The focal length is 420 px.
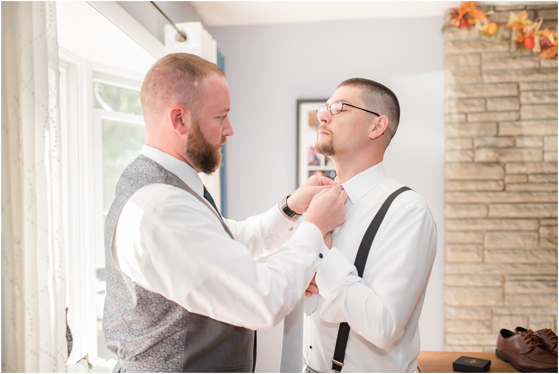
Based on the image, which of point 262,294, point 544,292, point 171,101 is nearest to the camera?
point 262,294

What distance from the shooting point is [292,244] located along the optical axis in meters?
1.18

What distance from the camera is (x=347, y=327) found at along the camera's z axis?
53.9 inches

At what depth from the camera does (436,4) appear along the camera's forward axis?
343 centimetres

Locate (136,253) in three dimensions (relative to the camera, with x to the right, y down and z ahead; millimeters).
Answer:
(-373, 174, 1105)

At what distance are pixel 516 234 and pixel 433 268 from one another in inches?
27.9

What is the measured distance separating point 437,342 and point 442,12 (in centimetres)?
281

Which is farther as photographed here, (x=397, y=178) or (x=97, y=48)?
(x=397, y=178)

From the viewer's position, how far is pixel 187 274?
1060mm

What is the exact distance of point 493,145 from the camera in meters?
3.47

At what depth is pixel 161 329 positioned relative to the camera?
1.16 meters

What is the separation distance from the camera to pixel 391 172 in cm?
369

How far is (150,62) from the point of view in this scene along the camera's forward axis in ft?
10.4

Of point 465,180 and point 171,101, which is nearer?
point 171,101

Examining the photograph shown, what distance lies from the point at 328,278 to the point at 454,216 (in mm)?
2588

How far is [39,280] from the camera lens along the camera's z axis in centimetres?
151

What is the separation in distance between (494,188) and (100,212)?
3.12m

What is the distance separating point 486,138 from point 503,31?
88 cm

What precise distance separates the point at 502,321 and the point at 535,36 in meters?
2.30

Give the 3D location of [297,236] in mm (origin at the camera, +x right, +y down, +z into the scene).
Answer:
(52, 141, 1211)

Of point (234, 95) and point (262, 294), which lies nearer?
point (262, 294)

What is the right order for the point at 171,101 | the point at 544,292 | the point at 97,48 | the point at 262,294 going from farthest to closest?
the point at 544,292 → the point at 97,48 → the point at 171,101 → the point at 262,294

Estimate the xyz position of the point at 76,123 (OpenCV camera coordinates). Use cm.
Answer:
(-144, -45, 300)
